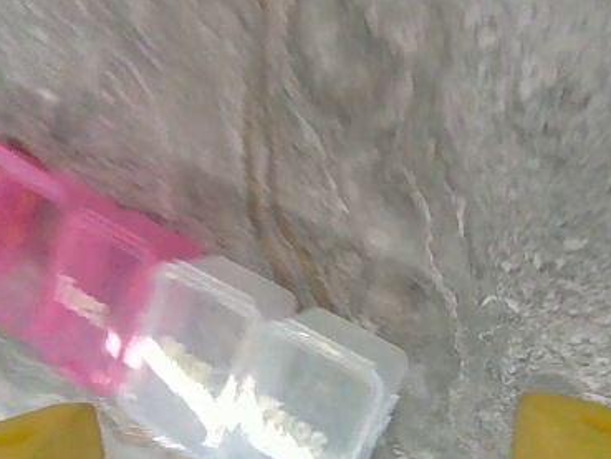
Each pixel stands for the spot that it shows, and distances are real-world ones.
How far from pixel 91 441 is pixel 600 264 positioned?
0.099 meters

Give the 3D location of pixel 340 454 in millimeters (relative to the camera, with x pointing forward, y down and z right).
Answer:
(131, 44, 7)

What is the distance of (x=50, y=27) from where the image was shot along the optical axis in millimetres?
181

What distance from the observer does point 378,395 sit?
127 mm

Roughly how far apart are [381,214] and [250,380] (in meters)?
0.046

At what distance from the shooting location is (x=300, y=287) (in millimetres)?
157

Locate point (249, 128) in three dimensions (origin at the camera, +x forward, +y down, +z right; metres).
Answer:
(0.159, -0.025, -0.014)

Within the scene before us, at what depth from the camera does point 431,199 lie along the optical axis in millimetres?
142

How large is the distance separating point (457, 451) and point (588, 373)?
0.033m

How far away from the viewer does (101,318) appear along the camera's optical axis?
0.498ft

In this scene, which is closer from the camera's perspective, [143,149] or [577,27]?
[577,27]

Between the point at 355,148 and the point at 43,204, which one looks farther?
the point at 43,204

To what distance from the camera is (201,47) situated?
0.162m

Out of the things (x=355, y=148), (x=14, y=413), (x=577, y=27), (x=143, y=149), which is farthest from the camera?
(x=14, y=413)

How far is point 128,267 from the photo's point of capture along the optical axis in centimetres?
14.9

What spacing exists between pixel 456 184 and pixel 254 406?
6.4cm

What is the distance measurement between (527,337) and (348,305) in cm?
4.0

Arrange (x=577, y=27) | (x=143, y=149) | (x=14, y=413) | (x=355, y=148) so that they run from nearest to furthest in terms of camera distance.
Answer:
(x=577, y=27) → (x=355, y=148) → (x=143, y=149) → (x=14, y=413)

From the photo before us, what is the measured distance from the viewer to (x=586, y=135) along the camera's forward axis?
0.422ft

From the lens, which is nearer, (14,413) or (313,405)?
(313,405)

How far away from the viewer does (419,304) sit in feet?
0.476

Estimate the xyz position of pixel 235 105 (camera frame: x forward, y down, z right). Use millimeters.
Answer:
(160, -31, -17)

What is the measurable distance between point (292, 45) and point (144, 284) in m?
0.065
